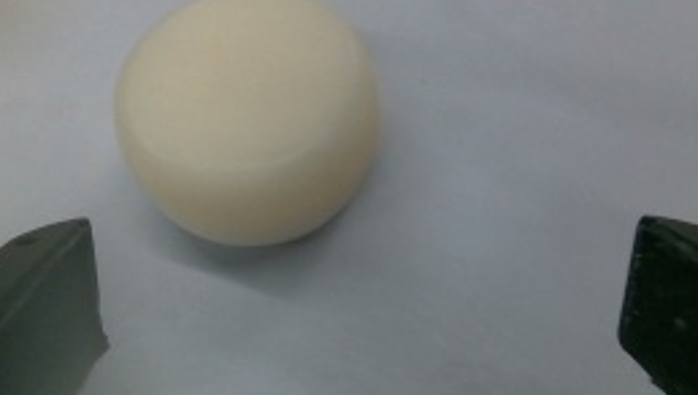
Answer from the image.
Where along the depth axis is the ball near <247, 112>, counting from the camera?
approximately 134 millimeters

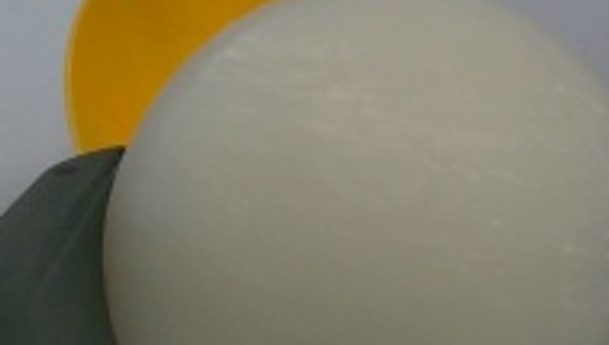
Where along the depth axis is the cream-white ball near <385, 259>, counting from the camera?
approximately 71 millimeters

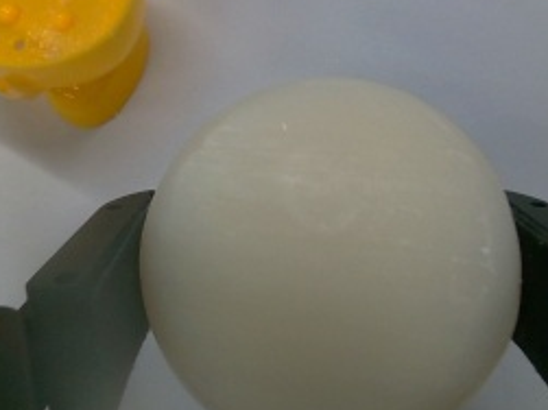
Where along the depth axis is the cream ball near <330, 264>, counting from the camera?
approximately 71 millimeters

